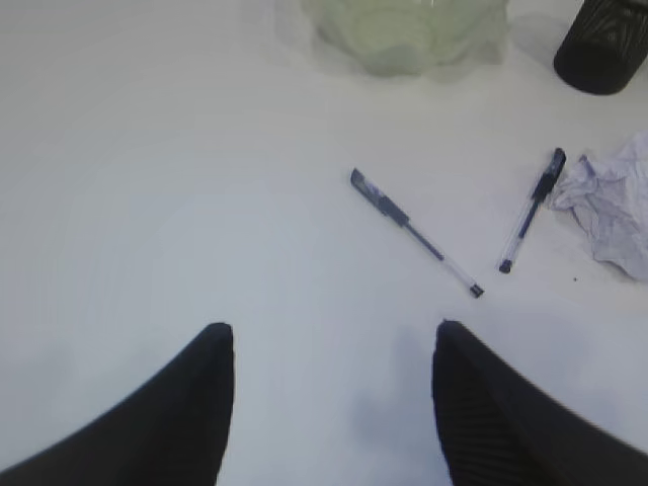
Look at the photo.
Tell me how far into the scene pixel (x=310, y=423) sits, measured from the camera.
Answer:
about 33.3 centimetres
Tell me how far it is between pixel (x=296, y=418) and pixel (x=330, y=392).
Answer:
about 2.9 centimetres
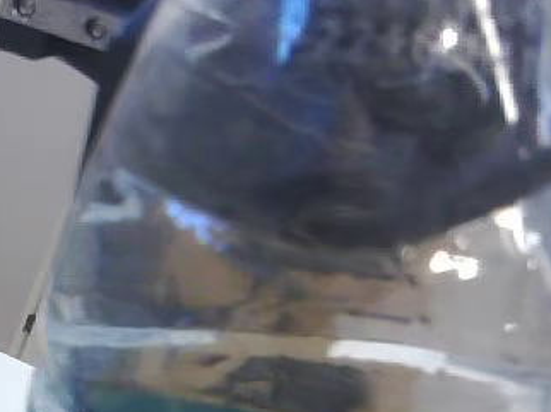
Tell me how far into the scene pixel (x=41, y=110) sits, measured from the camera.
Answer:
about 178.9 centimetres
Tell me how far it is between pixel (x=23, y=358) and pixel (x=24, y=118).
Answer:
about 55.0 centimetres
